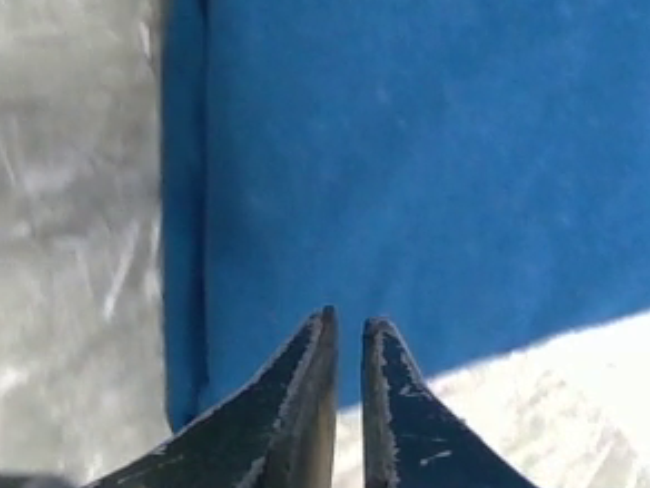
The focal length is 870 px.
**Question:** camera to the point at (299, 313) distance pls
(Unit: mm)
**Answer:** Roughly 219mm

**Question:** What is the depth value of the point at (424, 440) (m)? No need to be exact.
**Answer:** Roughly 0.09m

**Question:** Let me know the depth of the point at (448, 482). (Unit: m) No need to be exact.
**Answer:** Roughly 0.08m

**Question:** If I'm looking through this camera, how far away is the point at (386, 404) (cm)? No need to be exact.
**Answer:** Roughly 10cm

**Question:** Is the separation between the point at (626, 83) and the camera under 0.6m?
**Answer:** Yes

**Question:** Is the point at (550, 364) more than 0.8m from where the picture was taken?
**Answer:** No

